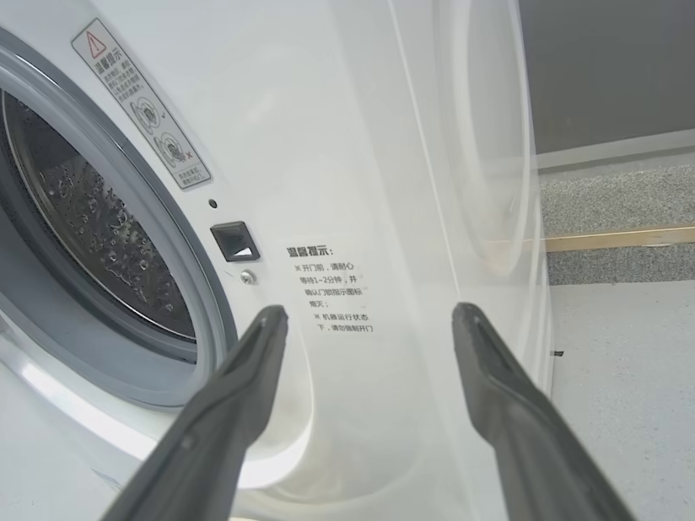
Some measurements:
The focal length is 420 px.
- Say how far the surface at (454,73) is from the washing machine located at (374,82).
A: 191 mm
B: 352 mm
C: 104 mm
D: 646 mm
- C
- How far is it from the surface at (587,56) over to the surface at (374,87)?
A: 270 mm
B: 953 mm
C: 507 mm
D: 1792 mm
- B
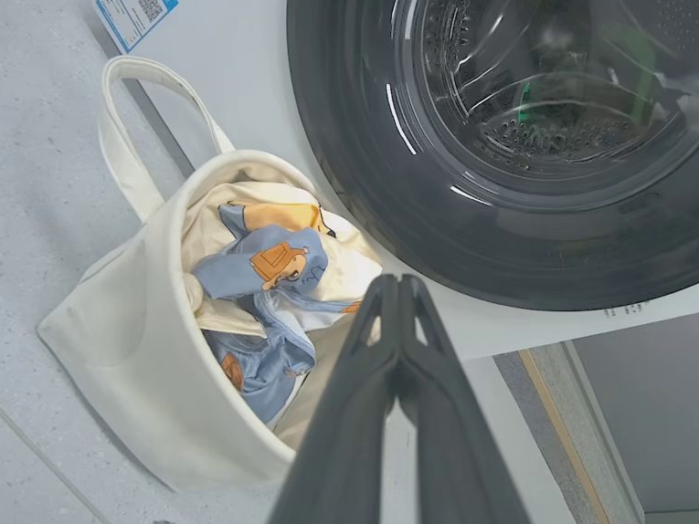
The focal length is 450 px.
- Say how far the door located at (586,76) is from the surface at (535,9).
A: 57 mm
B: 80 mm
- B
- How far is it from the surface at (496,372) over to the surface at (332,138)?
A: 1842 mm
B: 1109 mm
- B
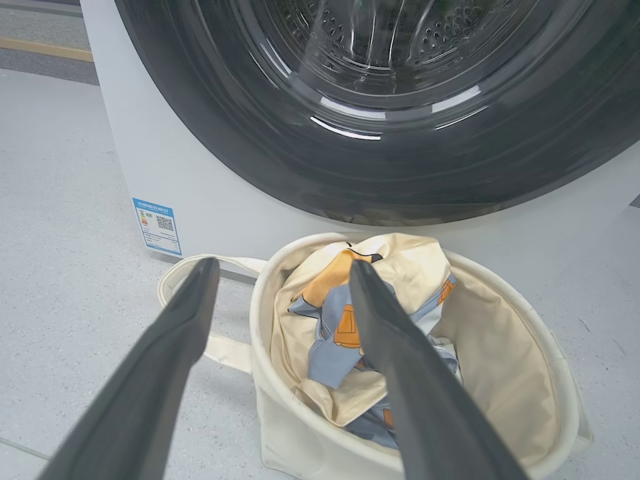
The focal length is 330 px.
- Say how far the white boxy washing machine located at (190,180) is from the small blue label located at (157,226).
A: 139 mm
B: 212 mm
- A
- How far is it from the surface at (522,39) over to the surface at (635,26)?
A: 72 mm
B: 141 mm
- A
